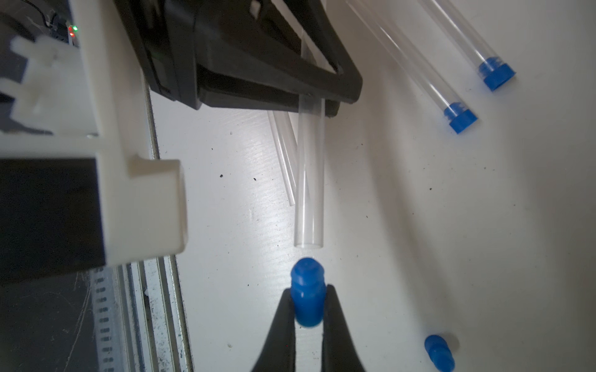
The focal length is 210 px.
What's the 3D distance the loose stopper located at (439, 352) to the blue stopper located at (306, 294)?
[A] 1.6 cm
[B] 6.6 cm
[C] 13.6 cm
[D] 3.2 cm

[C] 13.6 cm

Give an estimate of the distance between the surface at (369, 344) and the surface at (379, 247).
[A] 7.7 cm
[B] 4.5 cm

[A] 7.7 cm

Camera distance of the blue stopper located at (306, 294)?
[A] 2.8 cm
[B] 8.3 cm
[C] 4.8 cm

[B] 8.3 cm

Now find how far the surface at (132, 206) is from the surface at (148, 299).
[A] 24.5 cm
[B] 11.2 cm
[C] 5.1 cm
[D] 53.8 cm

[A] 24.5 cm

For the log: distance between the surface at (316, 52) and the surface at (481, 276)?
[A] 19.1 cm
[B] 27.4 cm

[A] 19.1 cm

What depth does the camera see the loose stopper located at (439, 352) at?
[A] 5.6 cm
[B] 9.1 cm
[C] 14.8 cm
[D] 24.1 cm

[C] 14.8 cm

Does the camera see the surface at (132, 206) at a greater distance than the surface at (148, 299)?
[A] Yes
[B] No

[B] No

